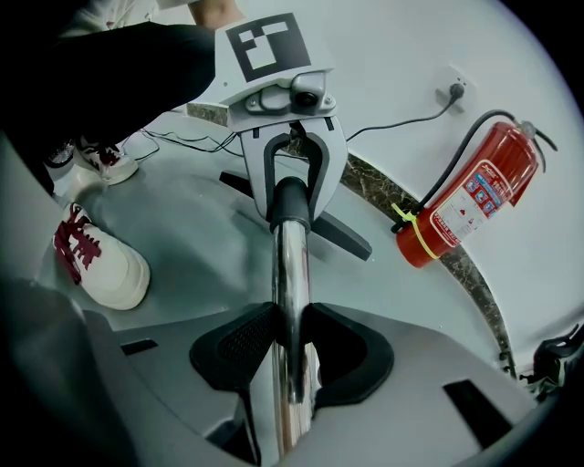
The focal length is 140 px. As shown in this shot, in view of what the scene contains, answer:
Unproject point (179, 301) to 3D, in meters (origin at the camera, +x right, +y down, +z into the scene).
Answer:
(-0.169, 0.099, 0.157)

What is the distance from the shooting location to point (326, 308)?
93mm

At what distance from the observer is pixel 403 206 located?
0.362 m

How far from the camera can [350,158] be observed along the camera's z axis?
0.372 meters

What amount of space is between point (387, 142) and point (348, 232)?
13.37 inches

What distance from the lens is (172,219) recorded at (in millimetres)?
222

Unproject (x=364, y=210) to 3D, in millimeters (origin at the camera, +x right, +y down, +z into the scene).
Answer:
(219, -76, 392)

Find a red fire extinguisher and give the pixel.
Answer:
(466,200)

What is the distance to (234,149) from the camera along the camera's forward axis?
1.352 ft

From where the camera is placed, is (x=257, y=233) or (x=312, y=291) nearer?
(x=312, y=291)

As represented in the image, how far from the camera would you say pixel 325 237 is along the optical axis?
0.179 meters

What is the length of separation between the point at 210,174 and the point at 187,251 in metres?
0.223

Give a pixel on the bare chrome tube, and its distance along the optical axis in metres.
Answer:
(292,292), 0.105 metres

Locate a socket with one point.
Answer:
(457,88)

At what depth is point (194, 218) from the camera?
23.7cm

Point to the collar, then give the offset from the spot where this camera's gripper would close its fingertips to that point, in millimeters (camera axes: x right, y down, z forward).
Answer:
[291,205], offset (5, -82, 26)

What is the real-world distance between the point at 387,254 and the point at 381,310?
150mm

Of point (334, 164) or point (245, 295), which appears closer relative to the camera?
point (334, 164)

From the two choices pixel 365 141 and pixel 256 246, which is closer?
pixel 256 246

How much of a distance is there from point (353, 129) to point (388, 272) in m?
0.401

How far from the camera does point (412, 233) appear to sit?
303mm
